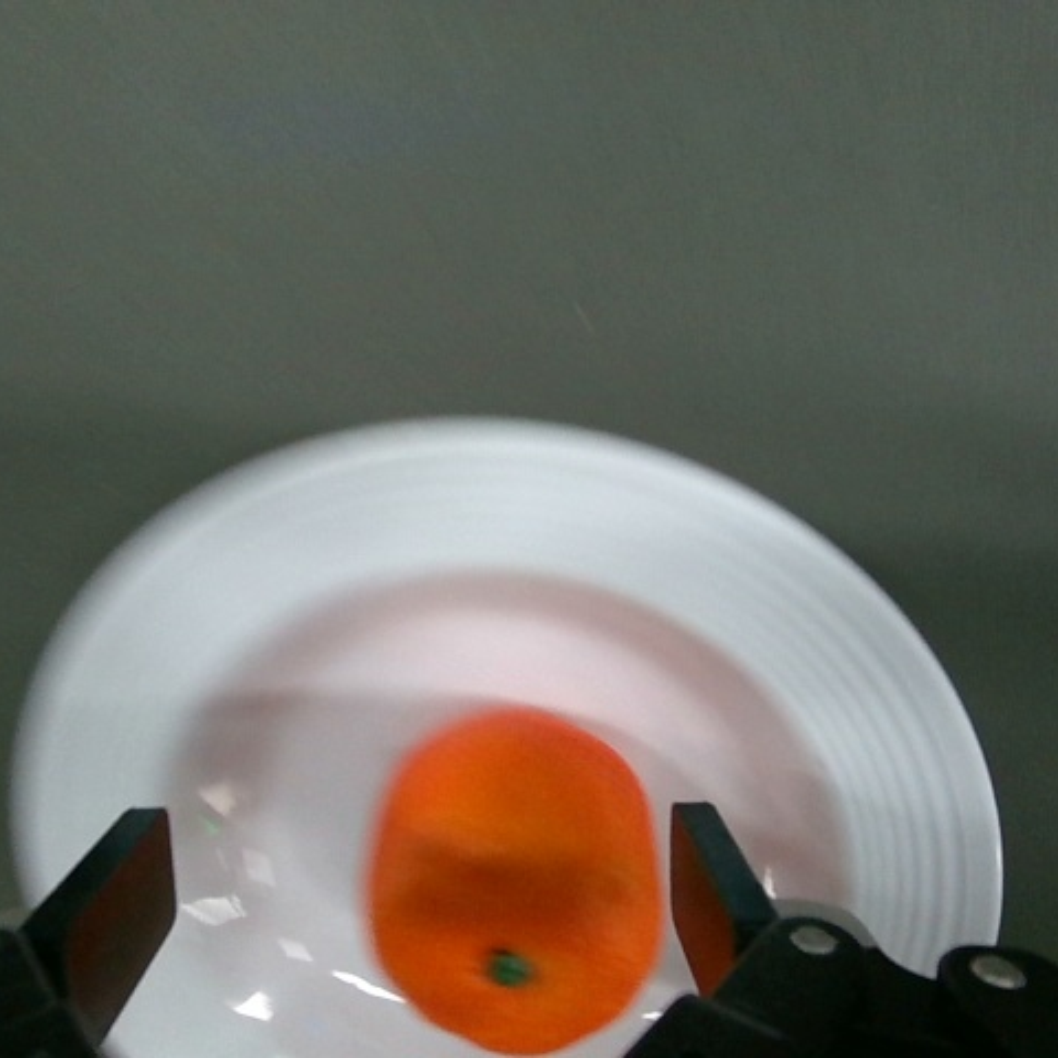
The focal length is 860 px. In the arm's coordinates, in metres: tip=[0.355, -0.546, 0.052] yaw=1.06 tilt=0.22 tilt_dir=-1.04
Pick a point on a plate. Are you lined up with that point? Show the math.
Plate: pixel (827, 660)
Going straight down, the gripper lands at: (436, 816)
Offset right in the picture ≈ 0.082 m
Offset up in the picture ≈ 0.028 m
Picture right, in the arm's axes = (cos(yaw), sin(yaw)) = (cos(1.06), sin(1.06)) = (0.489, 0.872)
Picture up, in the arm's axes = (-sin(yaw), cos(yaw)) = (-0.872, 0.489)
Move = offset right × picture right + offset up × picture up = 0.082 × (0.489, 0.872) + 0.028 × (-0.872, 0.489) = (0.016, 0.085) m
Goal = tip + move = (0.355, -0.546) + (0.016, 0.085) = (0.371, -0.461) m
Length of the move = √(0.016² + 0.085²) = 0.086 m
Lined up (within 0.02 m)? 0.086 ≥ 0.02, so no
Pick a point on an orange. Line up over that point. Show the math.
Orange: pixel (516, 880)
Going straight down, the gripper lands at: (436, 816)
Offset right in the picture ≈ 0.017 m
Offset up in the picture ≈ -0.009 m
Picture right, in the arm's axes = (cos(yaw), sin(yaw)) = (cos(1.06), sin(1.06)) = (0.489, 0.872)
Picture up, in the arm's axes = (-sin(yaw), cos(yaw)) = (-0.872, 0.489)
Move = offset right × picture right + offset up × picture up = 0.017 × (0.489, 0.872) + (-0.009) × (-0.872, 0.489) = (0.016, 0.010) m
Goal = tip + move = (0.355, -0.546) + (0.016, 0.010) = (0.371, -0.536) m
Length of the move = √(0.016² + 0.010²) = 0.019 m
Lined up before moving (within 0.02 m)? 0.019 < 0.02, so yes
